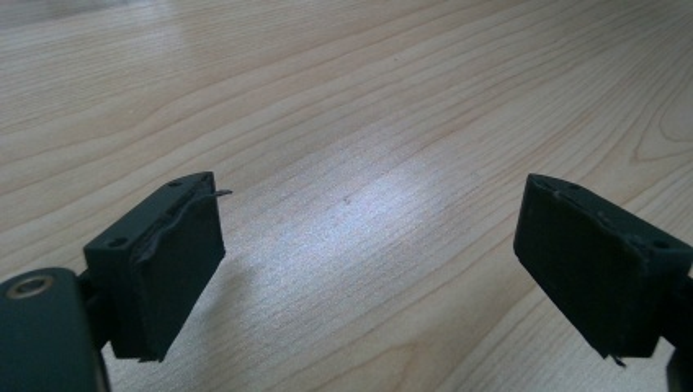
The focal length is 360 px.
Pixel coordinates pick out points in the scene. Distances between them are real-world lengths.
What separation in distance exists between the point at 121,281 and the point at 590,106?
212 millimetres

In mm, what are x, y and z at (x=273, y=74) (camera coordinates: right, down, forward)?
(-33, -55, 161)

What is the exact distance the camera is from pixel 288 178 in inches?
5.33

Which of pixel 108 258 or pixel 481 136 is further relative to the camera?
pixel 481 136

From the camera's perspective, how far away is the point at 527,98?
17.6cm

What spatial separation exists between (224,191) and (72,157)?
0.190 feet

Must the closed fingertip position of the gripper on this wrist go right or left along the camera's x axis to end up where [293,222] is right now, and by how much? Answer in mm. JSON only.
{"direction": "left", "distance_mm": 29}

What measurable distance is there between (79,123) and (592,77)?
247mm

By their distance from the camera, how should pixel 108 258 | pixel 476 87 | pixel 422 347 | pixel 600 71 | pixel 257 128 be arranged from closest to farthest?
pixel 108 258, pixel 422 347, pixel 257 128, pixel 476 87, pixel 600 71

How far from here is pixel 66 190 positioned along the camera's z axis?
121mm

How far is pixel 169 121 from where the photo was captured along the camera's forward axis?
5.54 inches

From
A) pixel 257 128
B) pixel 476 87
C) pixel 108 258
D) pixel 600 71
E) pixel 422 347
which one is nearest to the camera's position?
pixel 108 258

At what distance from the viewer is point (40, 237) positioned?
0.11 meters

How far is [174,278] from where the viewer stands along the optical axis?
0.08 metres

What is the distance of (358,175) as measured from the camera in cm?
14.0

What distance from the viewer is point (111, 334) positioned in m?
0.07

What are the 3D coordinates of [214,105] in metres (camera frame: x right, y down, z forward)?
(-0.055, -0.038, 0.148)

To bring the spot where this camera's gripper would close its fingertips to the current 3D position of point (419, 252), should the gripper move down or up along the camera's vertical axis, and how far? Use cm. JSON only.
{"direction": "down", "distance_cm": 1.8}

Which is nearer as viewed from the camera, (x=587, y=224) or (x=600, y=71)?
(x=587, y=224)

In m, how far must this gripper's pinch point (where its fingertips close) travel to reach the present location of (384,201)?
0.03

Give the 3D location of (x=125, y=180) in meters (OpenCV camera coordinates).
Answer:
(-0.079, -0.006, 0.126)

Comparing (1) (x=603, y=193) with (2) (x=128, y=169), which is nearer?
(2) (x=128, y=169)

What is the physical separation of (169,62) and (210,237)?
0.10m

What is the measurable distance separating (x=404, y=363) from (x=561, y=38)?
0.676ft

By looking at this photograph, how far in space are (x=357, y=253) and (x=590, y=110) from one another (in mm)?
147

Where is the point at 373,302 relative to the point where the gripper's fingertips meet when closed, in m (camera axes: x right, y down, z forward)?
(-0.001, 0.033, 0.005)

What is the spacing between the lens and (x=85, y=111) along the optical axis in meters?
0.14
